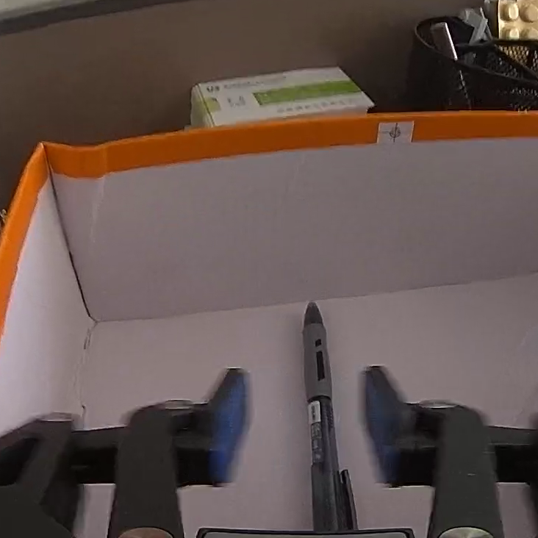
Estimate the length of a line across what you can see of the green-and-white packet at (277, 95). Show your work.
Real size ~ 10.0 cm
Edge pixels: (190, 104), (361, 88)
Apparent size = sqrt((361 - 190)**2 + (104 - 88)**2) = 172 px
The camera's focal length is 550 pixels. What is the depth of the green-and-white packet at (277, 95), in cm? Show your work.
Depth = focal length * real size / apparent size = 550 * 10.0 / 172 = 32.0 cm
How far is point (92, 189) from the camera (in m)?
0.206
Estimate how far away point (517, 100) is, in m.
0.268
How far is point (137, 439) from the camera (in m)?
0.089
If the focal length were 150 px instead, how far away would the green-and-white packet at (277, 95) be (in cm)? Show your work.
Depth = focal length * real size / apparent size = 150 * 10.0 / 172 = 8.7 cm
